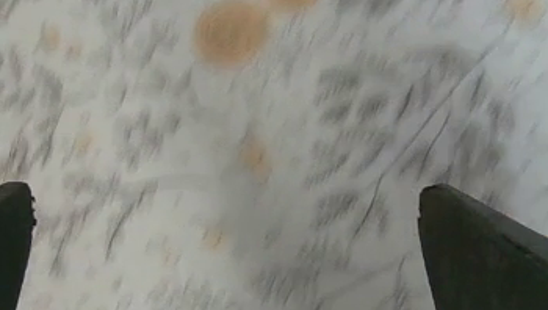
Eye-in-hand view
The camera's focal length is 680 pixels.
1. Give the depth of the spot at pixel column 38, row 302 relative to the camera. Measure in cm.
33.2 cm
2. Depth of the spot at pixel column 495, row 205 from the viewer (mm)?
288 mm
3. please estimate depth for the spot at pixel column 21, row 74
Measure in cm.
36.8 cm
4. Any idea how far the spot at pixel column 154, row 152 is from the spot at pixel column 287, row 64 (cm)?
7.9 cm
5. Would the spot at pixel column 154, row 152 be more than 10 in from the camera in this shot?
Yes
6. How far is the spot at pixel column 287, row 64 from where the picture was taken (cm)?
32.8 cm
